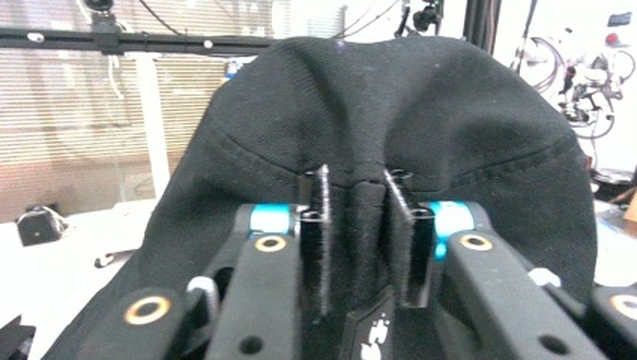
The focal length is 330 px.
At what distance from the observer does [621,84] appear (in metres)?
2.503

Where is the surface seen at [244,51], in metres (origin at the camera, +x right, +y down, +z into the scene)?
(-0.187, -0.323, 0.822)

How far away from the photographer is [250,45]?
0.820 meters

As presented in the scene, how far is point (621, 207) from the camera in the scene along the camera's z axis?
236.3cm

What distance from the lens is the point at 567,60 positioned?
2.449m

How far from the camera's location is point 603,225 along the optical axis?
2.148 metres

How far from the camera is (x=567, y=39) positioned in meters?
2.409

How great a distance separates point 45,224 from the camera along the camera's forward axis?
1951mm

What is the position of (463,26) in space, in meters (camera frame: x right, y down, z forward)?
(0.492, -0.521, 1.102)

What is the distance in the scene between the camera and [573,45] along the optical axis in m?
2.457

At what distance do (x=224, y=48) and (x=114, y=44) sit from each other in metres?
0.239

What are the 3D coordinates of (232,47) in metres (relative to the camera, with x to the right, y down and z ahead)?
(-0.214, -0.329, 0.808)

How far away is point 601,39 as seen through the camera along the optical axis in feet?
8.547
